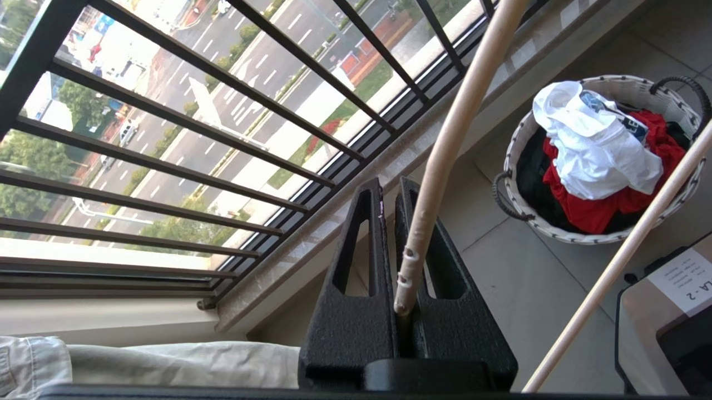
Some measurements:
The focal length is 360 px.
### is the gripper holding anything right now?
yes, it looks like a light tan rod with a few small holes near its end is between the black jaws.

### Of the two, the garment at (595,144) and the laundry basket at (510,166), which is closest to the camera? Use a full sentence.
Between the garment at (595,144) and the laundry basket at (510,166), the one more in the foreground is the garment.

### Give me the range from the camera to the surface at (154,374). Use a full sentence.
Measured from the camera, the surface at (154,374) is 64.1 centimeters away.

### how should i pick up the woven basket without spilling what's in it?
lift it by both side handles and keep it level so nothing falls out.

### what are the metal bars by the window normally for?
they're normally there as a safety barrier to stop people or things from falling out.

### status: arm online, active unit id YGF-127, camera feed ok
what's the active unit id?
the active unit id is YGF-127.

